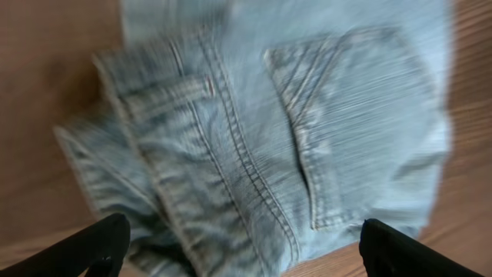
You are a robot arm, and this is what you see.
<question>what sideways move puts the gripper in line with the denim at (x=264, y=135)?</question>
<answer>I'd say 0.5 in right.</answer>
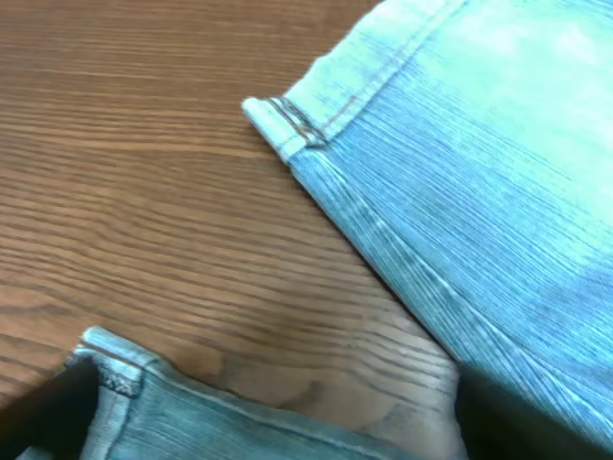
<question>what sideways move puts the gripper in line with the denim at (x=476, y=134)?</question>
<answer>I'd say 3.5 in right.</answer>
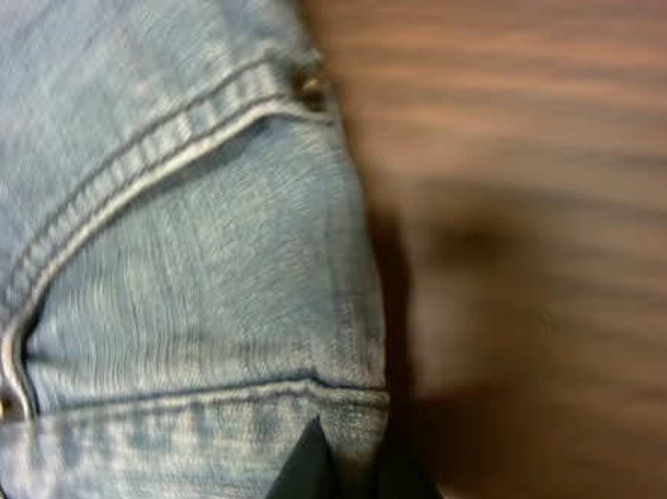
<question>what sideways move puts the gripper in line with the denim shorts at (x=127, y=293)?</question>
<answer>I'd say 2.1 in left.</answer>
